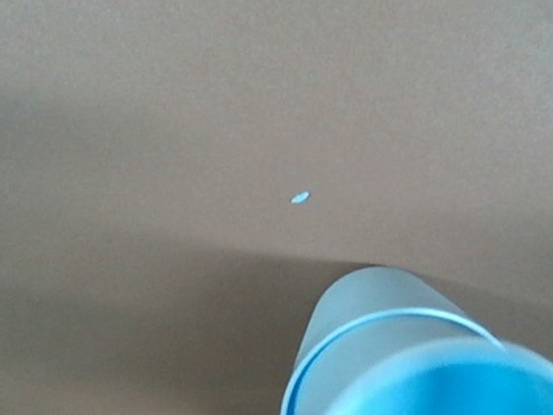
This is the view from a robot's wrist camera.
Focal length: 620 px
**How far does the camera sit from point (51, 239)? Answer in a sentence.**
Point (51, 239) sits about 25.6 cm away.

**Depth of point (507, 342) from the viewer? Tell me briefly.**
Close to 24.7 cm.

**Can you tell how far point (8, 304) is from the camera? Tell me briefly.**
Roughly 26.2 cm.

**Has point (283, 8) got more than 13 cm of space between it and the camera? True or false?**
true

